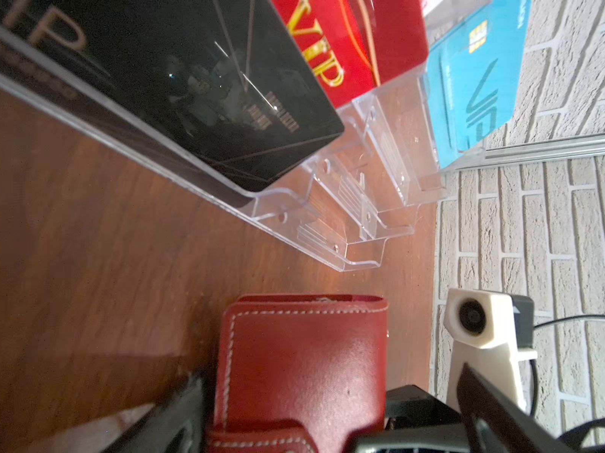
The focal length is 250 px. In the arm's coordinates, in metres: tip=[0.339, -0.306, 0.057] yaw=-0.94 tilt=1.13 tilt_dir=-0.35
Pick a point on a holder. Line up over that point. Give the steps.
Holder: at (303, 353)
Where the gripper would land: (316, 379)
Offset right in the picture ≈ -0.004 m
Offset up in the picture ≈ 0.009 m
Picture right, in the arm's axes = (cos(yaw), sin(yaw)) = (cos(-0.94), sin(-0.94)) = (0.590, -0.808)
Picture up, in the arm's axes = (-sin(yaw), cos(yaw)) = (0.808, 0.590)
Move = offset right * picture right + offset up * picture up = -0.004 * (0.590, -0.808) + 0.009 * (0.808, 0.590) = (0.005, 0.009) m
New position = tip + move = (0.339, -0.306) + (0.005, 0.009) = (0.344, -0.297) m
Length of the move = sqrt(0.005^2 + 0.009^2) = 0.010 m
Lined up before the move (within 0.02 m)? 0.010 < 0.02, so yes
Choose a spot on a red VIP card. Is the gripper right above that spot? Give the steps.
Red VIP card: at (342, 42)
Where the gripper would land: (316, 379)
Offset right in the picture ≈ -0.013 m, ignoring height (the point only appears right of the landing spot because of the viewpoint)
Offset up in the picture ≈ 0.109 m
Picture right, in the arm's axes = (cos(yaw), sin(yaw)) = (cos(-0.94), sin(-0.94)) = (0.590, -0.808)
Picture up, in the arm's axes = (-sin(yaw), cos(yaw)) = (0.808, 0.590)
Move = offset right * picture right + offset up * picture up = -0.013 * (0.590, -0.808) + 0.109 * (0.808, 0.590) = (0.080, 0.075) m
New position = tip + move = (0.339, -0.306) + (0.080, 0.075) = (0.419, -0.231) m
Length of the move = sqrt(0.080^2 + 0.075^2) = 0.110 m
Lined up (within 0.02 m)? 0.110 >= 0.02, so no
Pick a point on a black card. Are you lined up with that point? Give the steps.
Black card: at (197, 90)
Where the gripper would land: (316, 379)
Offset right in the picture ≈ -0.045 m
Offset up in the picture ≈ 0.085 m
Picture right, in the arm's axes = (cos(yaw), sin(yaw)) = (cos(-0.94), sin(-0.94)) = (0.590, -0.808)
Picture up, in the arm's axes = (-sin(yaw), cos(yaw)) = (0.808, 0.590)
Move = offset right * picture right + offset up * picture up = -0.045 * (0.590, -0.808) + 0.085 * (0.808, 0.590) = (0.042, 0.087) m
New position = tip + move = (0.339, -0.306) + (0.042, 0.087) = (0.381, -0.219) m
Length of the move = sqrt(0.042^2 + 0.087^2) = 0.097 m
Lined up (within 0.02 m)? 0.097 >= 0.02, so no
